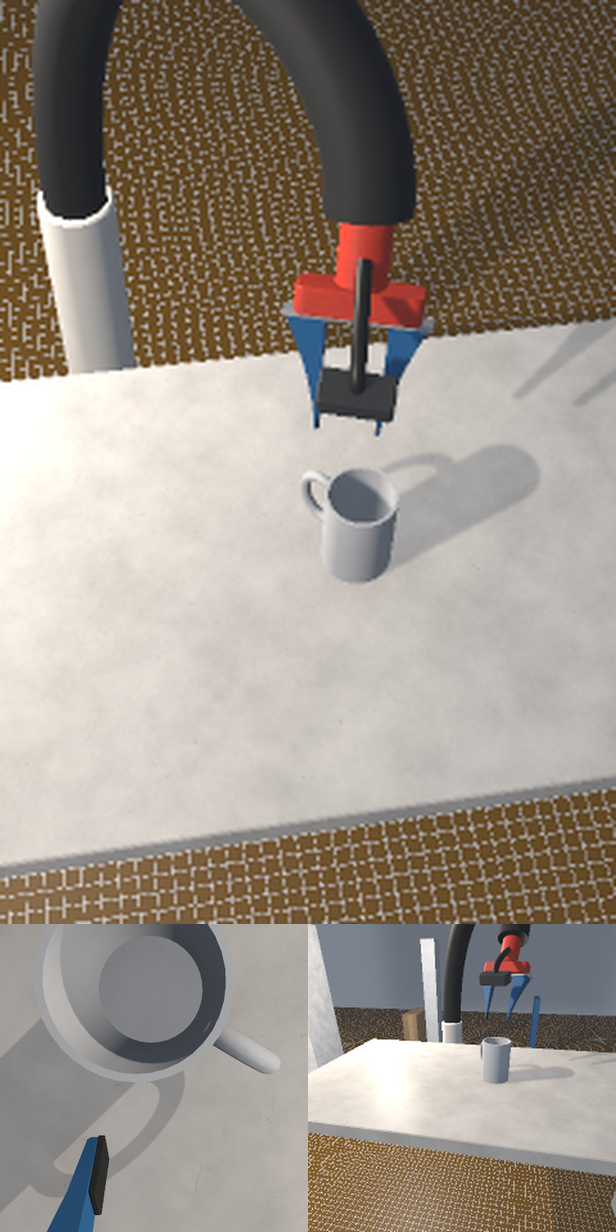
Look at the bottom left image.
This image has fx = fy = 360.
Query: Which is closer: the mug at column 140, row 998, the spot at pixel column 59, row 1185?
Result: mug at column 140, row 998
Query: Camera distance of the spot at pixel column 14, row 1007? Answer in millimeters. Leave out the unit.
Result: 219
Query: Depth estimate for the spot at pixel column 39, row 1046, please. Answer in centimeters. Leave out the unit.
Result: 22.4
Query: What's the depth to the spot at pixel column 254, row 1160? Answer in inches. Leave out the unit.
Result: 9.2
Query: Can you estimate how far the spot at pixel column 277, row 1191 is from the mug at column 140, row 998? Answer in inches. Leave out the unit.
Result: 6.1
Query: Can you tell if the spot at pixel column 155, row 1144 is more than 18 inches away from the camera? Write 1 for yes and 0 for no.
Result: 0
